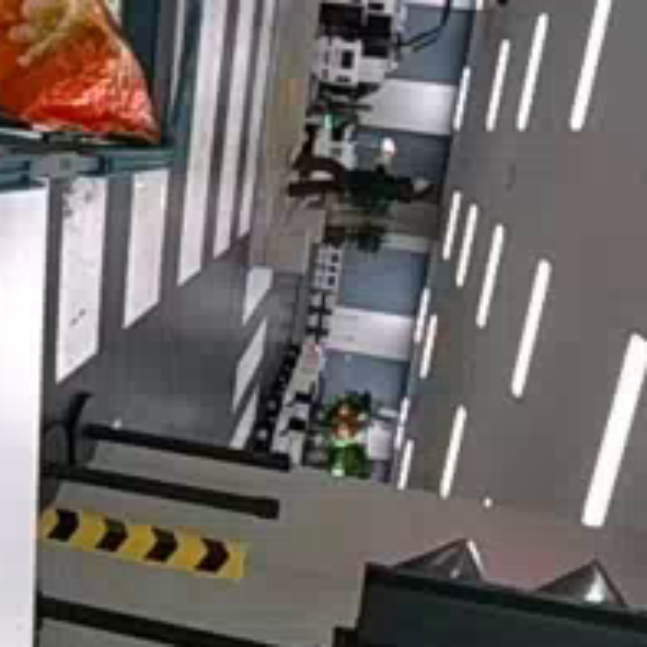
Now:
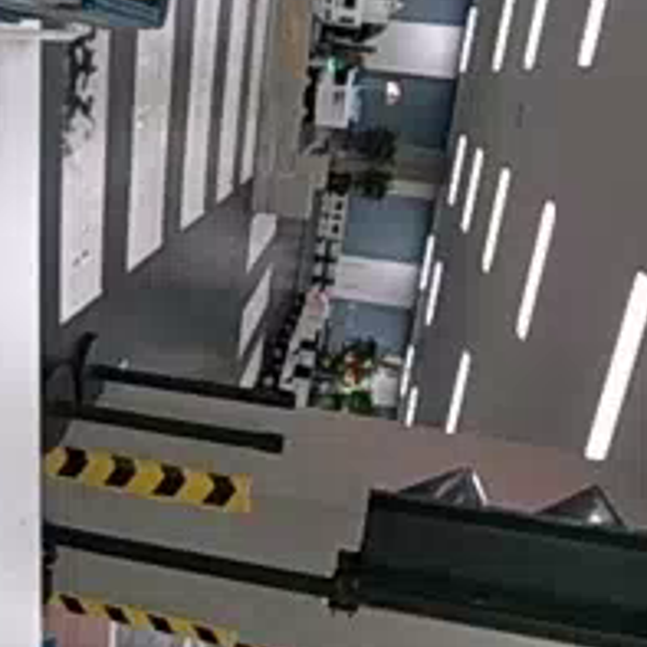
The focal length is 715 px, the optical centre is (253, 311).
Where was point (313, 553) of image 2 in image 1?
[307, 626]
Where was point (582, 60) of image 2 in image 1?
[574, 124]
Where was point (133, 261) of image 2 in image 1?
[129, 318]
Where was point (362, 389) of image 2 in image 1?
[357, 442]
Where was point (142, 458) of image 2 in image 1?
[134, 521]
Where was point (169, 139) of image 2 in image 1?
[168, 196]
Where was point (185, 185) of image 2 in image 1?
[183, 241]
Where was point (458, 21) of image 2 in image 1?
[452, 80]
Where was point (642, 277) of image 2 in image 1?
[637, 340]
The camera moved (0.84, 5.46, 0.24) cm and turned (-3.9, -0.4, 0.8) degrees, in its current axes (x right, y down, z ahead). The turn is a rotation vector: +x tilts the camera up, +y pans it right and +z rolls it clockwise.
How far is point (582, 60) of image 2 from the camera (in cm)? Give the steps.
In image 1: (574, 124)
Lens distortion: small
Without the rotation = (574, 124) rotated by (3.9, 0.4, -0.8) degrees = (584, 66)
Parallax in y = 66 − 60 = 6 px, too small to triangulate
Depth ≈ 596.1 cm
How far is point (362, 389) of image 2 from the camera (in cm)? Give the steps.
In image 1: (357, 442)
Lens distortion: small
Without the rotation = (357, 442) rotated by (3.9, 0.4, -0.8) degrees = (363, 391)
Parallax in y = 391 − 389 = 2 px, too small to triangulate
Depth ≈ 1155.7 cm
